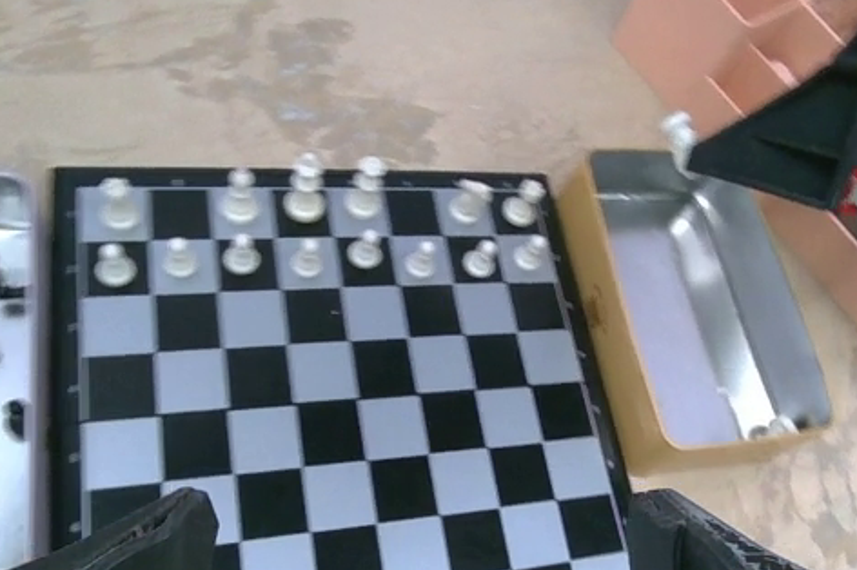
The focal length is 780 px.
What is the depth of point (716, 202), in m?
0.52
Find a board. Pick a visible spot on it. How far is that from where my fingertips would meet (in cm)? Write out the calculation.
Where the fingertips would meet: at (429, 508), depth ≈ 14.8 cm
Board: at (365, 400), depth ≈ 39.5 cm
Ahead = object depth − fingertip depth = 39.5 − 14.8 = 24.7 cm
Right of the fingertips ≈ -4.5 cm
Down from the fingertips ≈ -1.3 cm
Total distance = √(ahead² + right² + down²) = √(24.7² + (-4.5)² + (-1.3)²) = 25.1 cm
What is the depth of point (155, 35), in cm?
46.6
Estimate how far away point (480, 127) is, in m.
0.51
